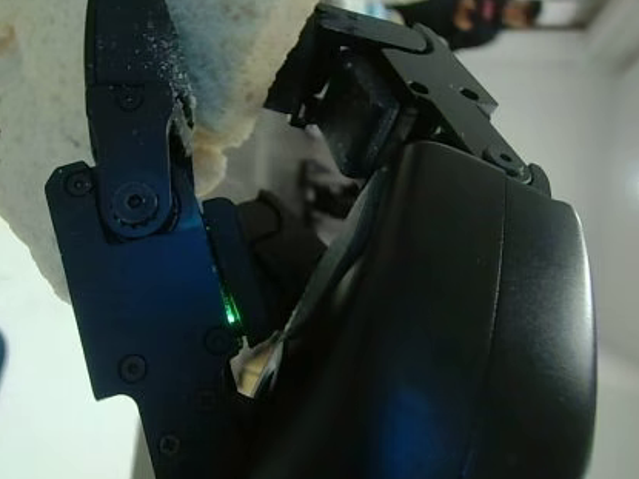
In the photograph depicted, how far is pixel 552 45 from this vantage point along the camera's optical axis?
13.349 feet

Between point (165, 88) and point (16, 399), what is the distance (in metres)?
0.45

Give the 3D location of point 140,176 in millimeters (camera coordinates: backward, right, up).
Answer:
(-68, -27, 10)

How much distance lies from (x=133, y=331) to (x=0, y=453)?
452 mm

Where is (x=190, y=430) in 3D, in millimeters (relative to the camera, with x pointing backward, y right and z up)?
(-66, -19, -28)

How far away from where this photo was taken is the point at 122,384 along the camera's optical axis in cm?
6.5

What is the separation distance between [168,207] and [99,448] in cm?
58.5

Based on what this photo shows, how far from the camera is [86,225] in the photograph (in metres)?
0.07

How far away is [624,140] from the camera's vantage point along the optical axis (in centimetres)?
381.4

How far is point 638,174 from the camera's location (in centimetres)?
363.3

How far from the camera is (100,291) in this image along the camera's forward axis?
2.59 inches

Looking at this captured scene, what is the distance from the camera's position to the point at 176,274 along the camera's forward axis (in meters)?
0.07

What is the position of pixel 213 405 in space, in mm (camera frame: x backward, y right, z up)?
(-67, -16, -25)

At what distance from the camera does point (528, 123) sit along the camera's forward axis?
3.97m

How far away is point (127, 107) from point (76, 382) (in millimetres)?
501

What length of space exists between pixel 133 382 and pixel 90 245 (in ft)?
0.07

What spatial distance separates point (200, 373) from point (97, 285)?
2.0cm

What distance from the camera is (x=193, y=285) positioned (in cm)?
6.9
